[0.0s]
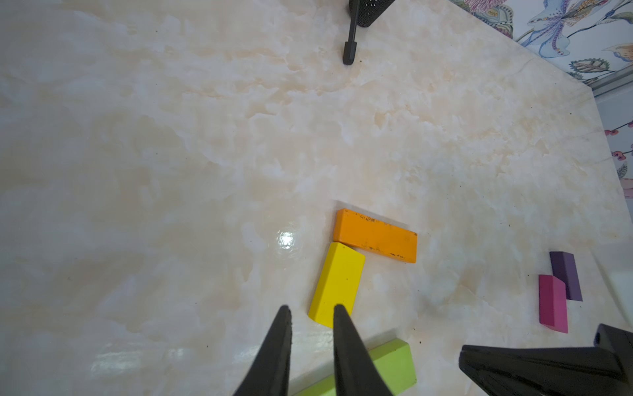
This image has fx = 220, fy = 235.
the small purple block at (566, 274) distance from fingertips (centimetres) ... 41.2
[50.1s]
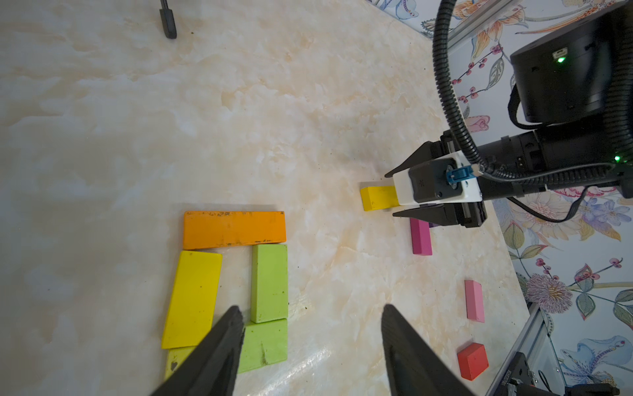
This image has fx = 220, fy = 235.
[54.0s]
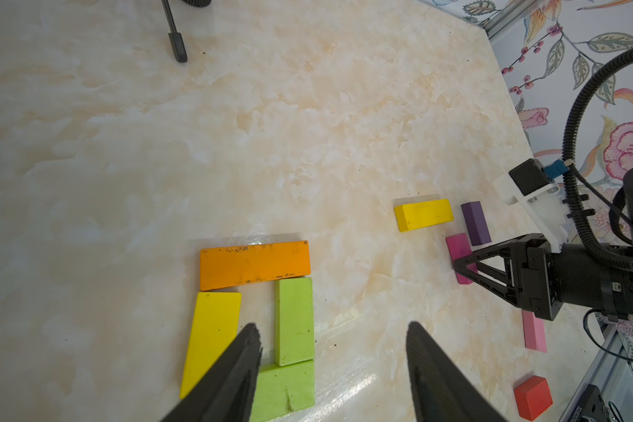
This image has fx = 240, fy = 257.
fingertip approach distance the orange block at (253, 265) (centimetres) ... 8.9
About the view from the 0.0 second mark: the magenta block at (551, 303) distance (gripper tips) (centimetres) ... 36.6
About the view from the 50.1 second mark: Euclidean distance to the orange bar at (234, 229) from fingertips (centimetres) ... 11.9
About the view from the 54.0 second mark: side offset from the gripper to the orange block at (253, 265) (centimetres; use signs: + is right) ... -6.5
